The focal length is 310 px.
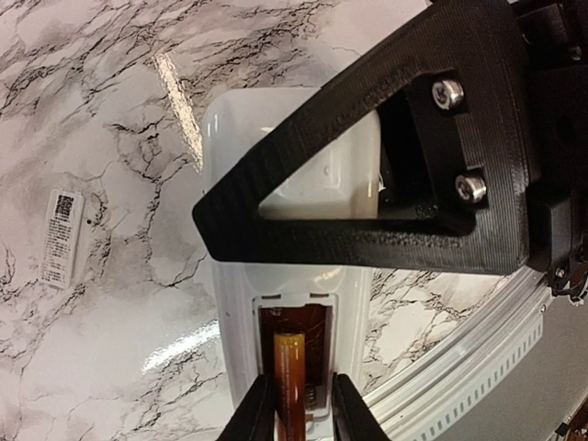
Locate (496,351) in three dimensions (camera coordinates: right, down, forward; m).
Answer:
(0.209, 0.132, 0.266)

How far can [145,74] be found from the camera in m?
0.15

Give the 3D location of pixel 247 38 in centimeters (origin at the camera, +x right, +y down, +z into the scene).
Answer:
(-3.2, -11.6, 16.5)

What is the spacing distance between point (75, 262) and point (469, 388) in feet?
1.18

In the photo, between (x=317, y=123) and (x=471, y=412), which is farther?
(x=471, y=412)

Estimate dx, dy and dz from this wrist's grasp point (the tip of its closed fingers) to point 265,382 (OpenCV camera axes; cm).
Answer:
(-1.1, -0.6, -0.8)

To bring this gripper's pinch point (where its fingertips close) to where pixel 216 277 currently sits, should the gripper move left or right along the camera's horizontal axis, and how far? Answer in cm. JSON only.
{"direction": "left", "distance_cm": 2.5}

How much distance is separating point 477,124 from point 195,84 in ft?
0.51

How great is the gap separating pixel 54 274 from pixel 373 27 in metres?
0.27

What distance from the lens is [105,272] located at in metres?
0.16

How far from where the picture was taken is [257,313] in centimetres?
8.6

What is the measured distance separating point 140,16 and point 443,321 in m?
0.32

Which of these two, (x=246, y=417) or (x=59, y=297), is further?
(x=59, y=297)

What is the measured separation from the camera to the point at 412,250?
67 millimetres

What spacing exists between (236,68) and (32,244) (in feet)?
0.54

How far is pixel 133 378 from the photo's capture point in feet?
0.55

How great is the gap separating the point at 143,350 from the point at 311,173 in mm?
166

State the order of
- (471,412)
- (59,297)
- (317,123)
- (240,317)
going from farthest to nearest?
(471,412) → (59,297) → (240,317) → (317,123)

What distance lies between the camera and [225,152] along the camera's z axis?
7.4 cm

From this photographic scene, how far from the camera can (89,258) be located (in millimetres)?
153

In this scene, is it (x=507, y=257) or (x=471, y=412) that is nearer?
(x=507, y=257)

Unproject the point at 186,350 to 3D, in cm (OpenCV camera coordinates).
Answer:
(-7.1, 7.7, 17.6)

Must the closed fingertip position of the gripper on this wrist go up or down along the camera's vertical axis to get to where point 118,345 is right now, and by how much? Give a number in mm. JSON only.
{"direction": "down", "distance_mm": 22}

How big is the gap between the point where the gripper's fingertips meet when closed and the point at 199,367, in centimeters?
11.4

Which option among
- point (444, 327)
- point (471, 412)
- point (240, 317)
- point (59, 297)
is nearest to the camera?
point (240, 317)

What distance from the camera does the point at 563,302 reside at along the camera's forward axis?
0.31 meters

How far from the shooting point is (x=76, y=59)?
0.14 metres
